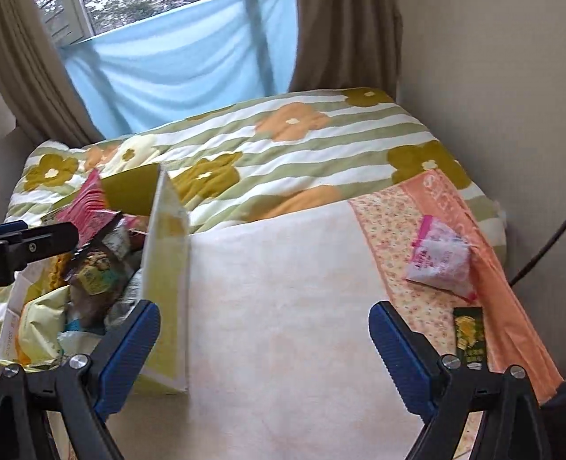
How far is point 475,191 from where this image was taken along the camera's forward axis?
1.980 feet

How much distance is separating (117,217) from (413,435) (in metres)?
0.41

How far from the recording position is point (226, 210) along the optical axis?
69.6cm

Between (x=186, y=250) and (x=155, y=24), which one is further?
(x=155, y=24)

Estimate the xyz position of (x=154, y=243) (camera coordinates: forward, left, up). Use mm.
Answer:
(264, 136, -15)

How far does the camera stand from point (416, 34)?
0.88 m

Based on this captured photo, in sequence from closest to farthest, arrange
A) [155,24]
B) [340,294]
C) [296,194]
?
[340,294] < [296,194] < [155,24]

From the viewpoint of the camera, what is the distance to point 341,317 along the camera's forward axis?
308 mm

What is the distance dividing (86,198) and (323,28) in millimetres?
1287

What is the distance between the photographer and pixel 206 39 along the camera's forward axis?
109.3 centimetres

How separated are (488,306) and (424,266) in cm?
11.2

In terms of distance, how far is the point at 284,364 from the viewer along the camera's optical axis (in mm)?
279

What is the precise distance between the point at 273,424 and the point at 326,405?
2.38 inches

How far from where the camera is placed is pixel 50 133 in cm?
101.0

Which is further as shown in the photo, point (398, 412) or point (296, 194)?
point (296, 194)

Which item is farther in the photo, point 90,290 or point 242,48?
point 242,48

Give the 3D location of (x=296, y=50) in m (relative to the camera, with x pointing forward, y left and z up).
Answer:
(1.127, -0.084, 0.890)

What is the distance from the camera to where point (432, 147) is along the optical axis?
757 millimetres

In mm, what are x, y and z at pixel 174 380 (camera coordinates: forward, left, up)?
(236, 112, -160)

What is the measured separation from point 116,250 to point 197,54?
131.6 cm

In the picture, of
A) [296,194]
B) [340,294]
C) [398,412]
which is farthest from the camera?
[296,194]

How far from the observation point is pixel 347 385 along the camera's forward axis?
0.25 meters

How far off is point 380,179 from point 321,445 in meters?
0.66
